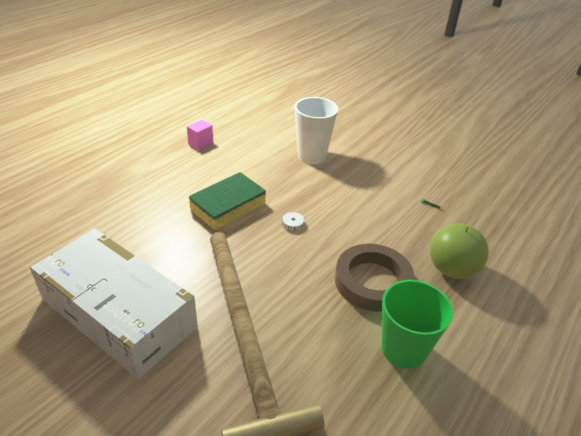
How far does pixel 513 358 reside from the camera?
66.8 cm

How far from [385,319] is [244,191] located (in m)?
0.353

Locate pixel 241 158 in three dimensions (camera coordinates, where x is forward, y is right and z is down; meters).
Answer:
(0.987, -0.093, -0.114)

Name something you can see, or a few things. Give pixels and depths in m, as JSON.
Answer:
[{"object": "block", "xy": [200, 134], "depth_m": 0.983}]

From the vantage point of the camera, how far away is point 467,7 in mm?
1734

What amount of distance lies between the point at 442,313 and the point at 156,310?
1.140 feet

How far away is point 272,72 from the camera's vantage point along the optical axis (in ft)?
4.206

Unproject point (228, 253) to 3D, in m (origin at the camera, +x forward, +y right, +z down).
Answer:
(0.755, -0.091, 0.052)

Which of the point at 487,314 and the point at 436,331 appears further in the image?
the point at 487,314

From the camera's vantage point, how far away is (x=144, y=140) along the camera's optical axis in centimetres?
101.9

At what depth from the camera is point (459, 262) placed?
0.724 m

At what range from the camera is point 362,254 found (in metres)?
0.772

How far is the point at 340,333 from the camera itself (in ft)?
2.245

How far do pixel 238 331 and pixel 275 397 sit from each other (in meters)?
0.095

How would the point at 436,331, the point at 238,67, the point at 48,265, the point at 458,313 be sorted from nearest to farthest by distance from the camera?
1. the point at 436,331
2. the point at 48,265
3. the point at 458,313
4. the point at 238,67

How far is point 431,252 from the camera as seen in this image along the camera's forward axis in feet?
2.490

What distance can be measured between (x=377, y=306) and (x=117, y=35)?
1106 mm

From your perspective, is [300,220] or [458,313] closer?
[458,313]
